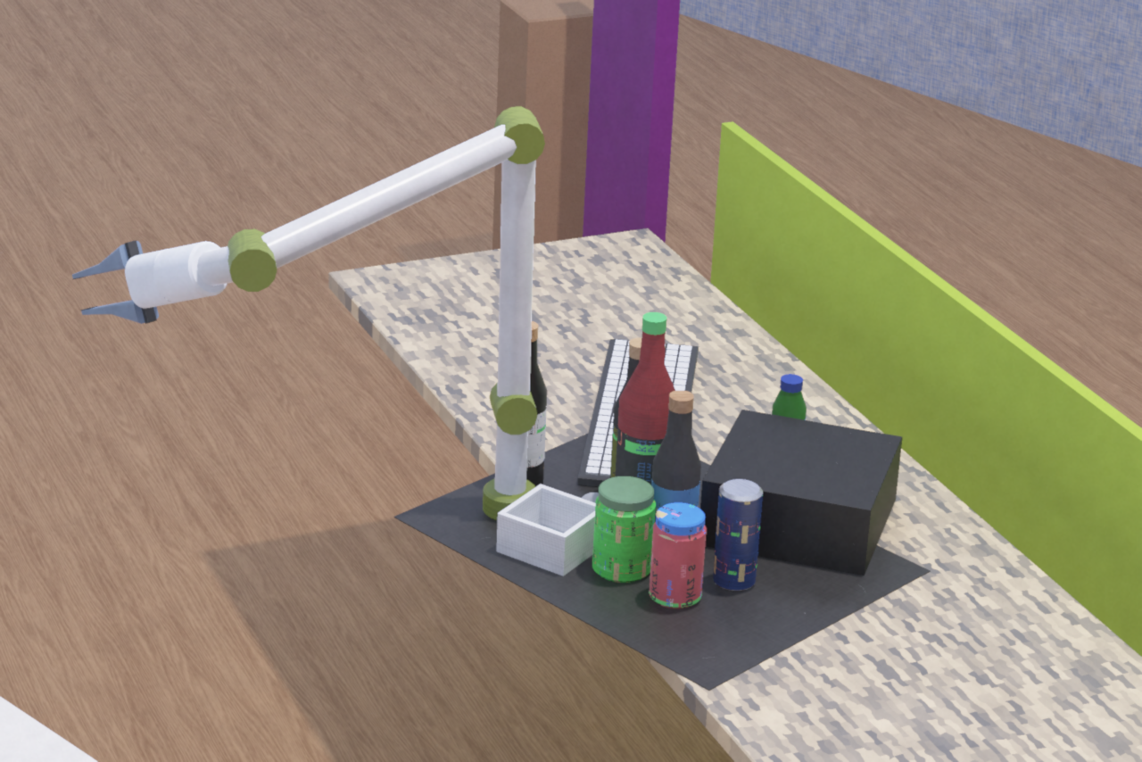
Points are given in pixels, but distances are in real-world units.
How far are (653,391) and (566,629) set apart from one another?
118.1 centimetres

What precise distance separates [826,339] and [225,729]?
109.9cm

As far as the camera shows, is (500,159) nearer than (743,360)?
Yes

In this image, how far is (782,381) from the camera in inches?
141.67

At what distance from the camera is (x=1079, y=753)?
10.095 ft

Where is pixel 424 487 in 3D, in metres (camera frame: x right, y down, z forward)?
(-0.264, 0.192, 4.902)

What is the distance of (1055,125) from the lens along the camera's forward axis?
6.616 metres

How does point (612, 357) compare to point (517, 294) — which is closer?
point (517, 294)

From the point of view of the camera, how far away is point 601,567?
132.61 inches

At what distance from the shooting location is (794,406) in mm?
3601

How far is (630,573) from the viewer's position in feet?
11.027

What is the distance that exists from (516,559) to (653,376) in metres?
0.288

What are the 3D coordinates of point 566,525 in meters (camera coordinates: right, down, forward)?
(-0.006, 0.185, 3.470)

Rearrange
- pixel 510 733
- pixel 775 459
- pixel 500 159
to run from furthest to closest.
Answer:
pixel 510 733 > pixel 775 459 > pixel 500 159

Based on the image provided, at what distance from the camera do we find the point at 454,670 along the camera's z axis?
4.358 meters

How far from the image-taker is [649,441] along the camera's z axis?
339.6cm

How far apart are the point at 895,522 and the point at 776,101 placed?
11.011 ft
